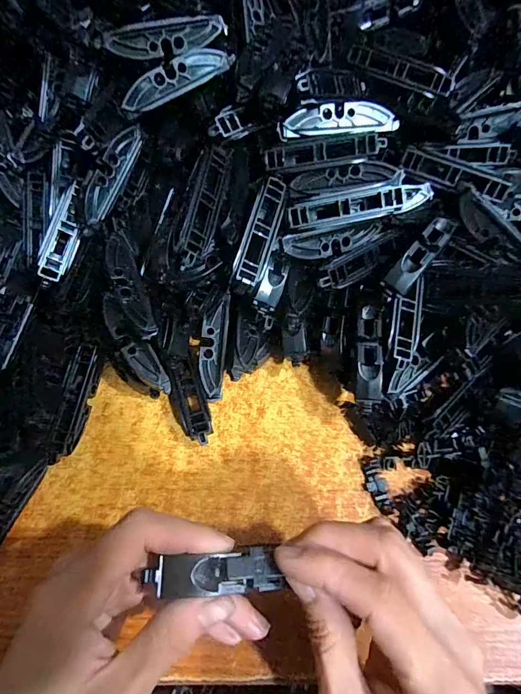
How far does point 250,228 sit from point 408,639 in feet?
0.690

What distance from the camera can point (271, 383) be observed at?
0.930ft

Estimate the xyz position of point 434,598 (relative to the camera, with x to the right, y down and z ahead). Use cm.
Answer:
(6.7, 9.7, 14.8)

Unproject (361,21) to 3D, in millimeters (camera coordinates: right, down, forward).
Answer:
(73, -237, 279)

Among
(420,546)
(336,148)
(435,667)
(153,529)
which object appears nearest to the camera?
(435,667)

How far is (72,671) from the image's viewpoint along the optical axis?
13.8cm

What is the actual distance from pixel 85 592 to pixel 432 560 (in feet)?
0.635

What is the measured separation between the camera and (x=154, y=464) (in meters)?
0.259

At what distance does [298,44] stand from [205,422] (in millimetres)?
260

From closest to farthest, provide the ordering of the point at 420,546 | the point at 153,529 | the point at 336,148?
the point at 153,529 < the point at 420,546 < the point at 336,148

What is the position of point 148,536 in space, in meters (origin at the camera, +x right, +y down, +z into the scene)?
(-0.045, 0.076, 0.154)

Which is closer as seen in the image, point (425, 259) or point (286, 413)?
point (425, 259)

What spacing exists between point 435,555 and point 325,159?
0.261 metres

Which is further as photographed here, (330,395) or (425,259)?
(330,395)

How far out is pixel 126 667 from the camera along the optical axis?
5.69 inches

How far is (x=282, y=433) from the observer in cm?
26.7

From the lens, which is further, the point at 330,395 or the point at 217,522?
the point at 330,395

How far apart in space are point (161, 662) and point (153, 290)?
0.654 feet

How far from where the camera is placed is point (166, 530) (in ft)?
0.521

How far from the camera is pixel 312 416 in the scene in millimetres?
271

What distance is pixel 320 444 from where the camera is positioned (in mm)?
263

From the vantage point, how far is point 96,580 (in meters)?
0.145

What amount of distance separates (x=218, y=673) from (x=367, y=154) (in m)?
0.324
